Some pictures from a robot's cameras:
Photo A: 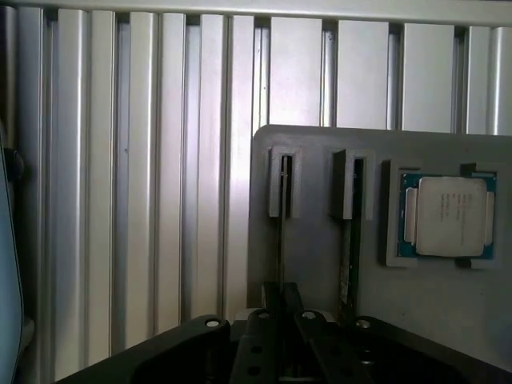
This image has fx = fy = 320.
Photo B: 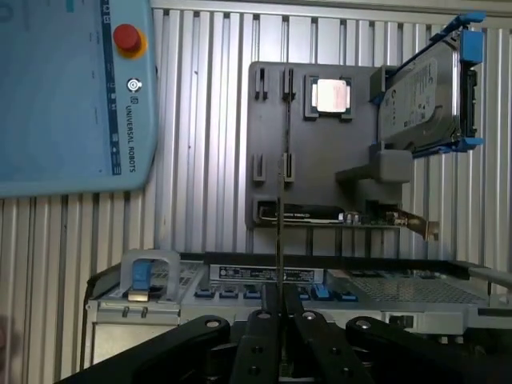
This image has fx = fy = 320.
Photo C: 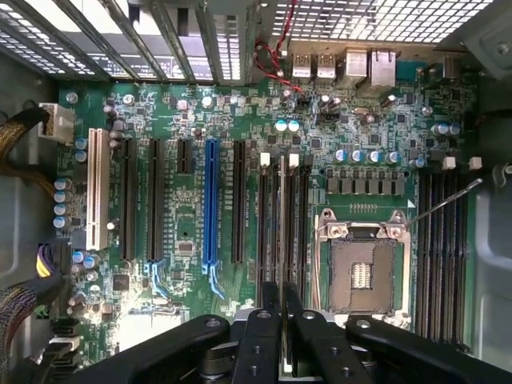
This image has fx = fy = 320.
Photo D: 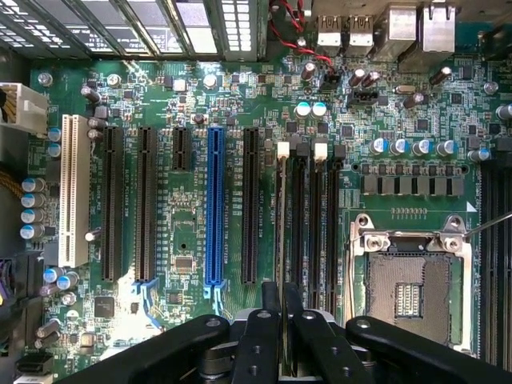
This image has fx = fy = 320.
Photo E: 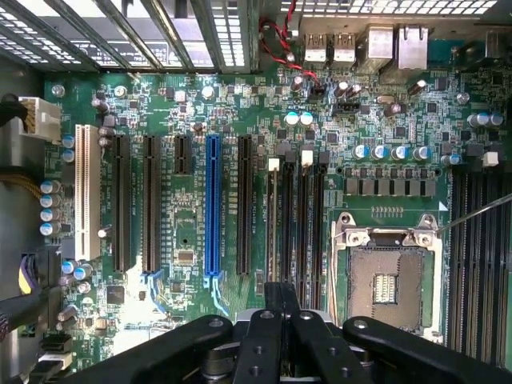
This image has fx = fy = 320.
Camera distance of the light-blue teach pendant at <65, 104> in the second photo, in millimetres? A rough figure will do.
374 millimetres
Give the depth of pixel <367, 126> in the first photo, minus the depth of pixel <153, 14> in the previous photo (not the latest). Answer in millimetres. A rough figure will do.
32 millimetres
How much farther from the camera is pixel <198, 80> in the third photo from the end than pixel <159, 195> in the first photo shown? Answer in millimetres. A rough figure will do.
53 millimetres
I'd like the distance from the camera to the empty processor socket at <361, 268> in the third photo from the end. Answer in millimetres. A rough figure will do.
240 millimetres
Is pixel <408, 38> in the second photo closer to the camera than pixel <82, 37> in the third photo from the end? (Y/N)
N
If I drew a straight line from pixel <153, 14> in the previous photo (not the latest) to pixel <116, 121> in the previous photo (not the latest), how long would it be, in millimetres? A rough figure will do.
68 millimetres
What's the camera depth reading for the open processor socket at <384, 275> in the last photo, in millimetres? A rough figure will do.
210 millimetres
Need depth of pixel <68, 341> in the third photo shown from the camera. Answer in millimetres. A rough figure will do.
226 millimetres
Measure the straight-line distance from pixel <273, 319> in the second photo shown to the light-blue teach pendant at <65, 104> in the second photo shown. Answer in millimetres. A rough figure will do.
387 millimetres
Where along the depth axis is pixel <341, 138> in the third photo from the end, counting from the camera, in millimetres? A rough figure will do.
241 millimetres
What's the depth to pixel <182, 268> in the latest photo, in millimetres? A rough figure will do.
212 millimetres
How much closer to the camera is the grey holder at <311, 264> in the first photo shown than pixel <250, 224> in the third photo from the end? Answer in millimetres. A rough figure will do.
63 millimetres
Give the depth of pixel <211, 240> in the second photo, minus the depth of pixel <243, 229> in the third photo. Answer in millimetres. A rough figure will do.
175 millimetres
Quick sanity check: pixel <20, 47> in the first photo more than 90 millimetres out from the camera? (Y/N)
Y
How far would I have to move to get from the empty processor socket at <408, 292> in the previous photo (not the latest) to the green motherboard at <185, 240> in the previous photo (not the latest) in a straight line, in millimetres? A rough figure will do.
137 millimetres
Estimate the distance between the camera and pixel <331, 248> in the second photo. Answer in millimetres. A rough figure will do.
418 millimetres
